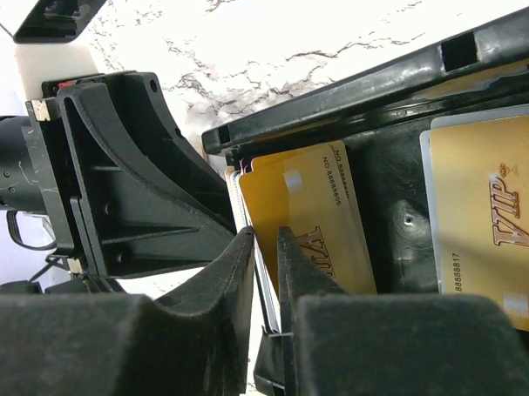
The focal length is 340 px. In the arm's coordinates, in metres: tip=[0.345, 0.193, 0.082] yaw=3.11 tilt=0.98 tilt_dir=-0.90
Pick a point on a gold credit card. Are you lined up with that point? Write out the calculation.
Gold credit card: pixel (293, 189)
Spot straight below the gripper: (268, 234)
Offset right in the picture ≈ 0.008 m
Offset up in the picture ≈ 0.019 m
Picture right, in the arm's axes = (cos(yaw), sin(yaw)) = (cos(3.11), sin(3.11)) = (-1.000, 0.032)
Picture up, in the arm's axes = (-sin(yaw), cos(yaw)) = (-0.032, -1.000)
Move = offset right × picture right + offset up × picture up = 0.008 × (-1.000, 0.032) + 0.019 × (-0.032, -1.000) = (-0.009, -0.019) m
Goal = tip + move = (0.345, 0.193) + (-0.009, -0.019) = (0.336, 0.174) m
Length of the move = √((-0.009)² + (-0.019)²) = 0.021 m
Lined up (within 0.02 m)? 0.021 ≥ 0.02, so no
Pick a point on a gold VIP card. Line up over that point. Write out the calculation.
Gold VIP card: pixel (494, 167)
Spot straight below the gripper: (268, 234)
Offset right in the picture ≈ 0.076 m
Offset up in the picture ≈ 0.031 m
Picture right, in the arm's axes = (cos(yaw), sin(yaw)) = (cos(3.11), sin(3.11)) = (-1.000, 0.032)
Picture up, in the arm's axes = (-sin(yaw), cos(yaw)) = (-0.032, -1.000)
Move = offset right × picture right + offset up × picture up = 0.076 × (-1.000, 0.032) + 0.031 × (-0.032, -1.000) = (-0.077, -0.029) m
Goal = tip + move = (0.345, 0.193) + (-0.077, -0.029) = (0.268, 0.164) m
Length of the move = √((-0.077)² + (-0.029)²) = 0.082 m
Already lined up (within 0.02 m)? 0.082 ≥ 0.02, so no
